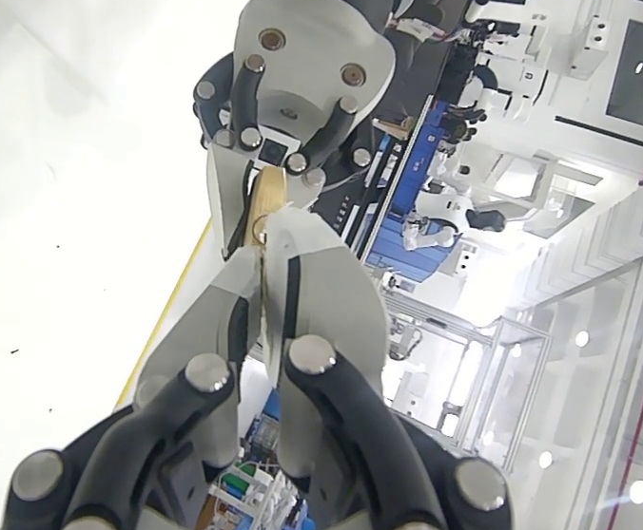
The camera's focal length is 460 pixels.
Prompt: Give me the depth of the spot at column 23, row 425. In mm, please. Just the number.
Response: 403

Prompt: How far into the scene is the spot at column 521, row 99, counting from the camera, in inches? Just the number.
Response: 184.8

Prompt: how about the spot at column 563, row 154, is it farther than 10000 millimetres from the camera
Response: no

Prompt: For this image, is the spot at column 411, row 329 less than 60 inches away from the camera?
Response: no

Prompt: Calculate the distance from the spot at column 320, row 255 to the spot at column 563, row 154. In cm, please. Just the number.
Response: 672.8

